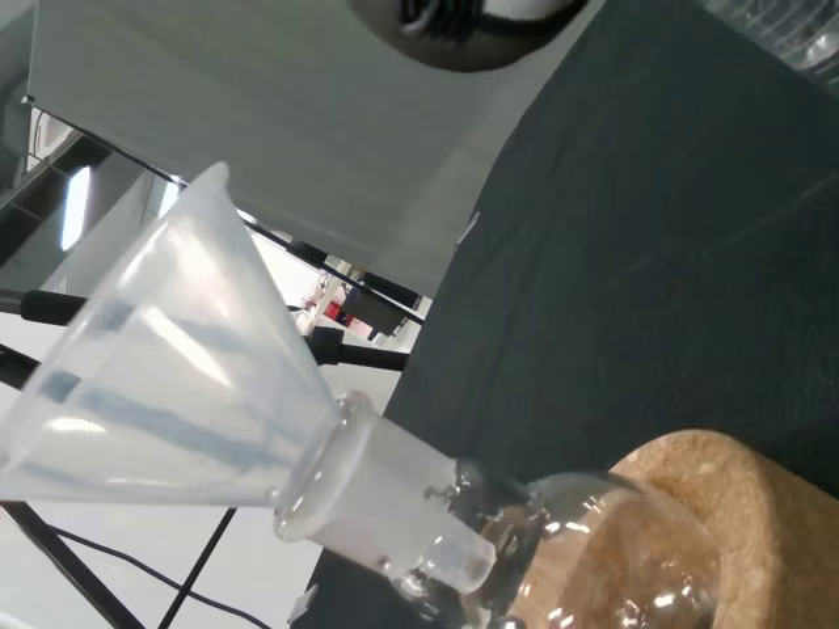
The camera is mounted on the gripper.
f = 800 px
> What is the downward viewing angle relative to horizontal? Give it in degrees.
around 8°
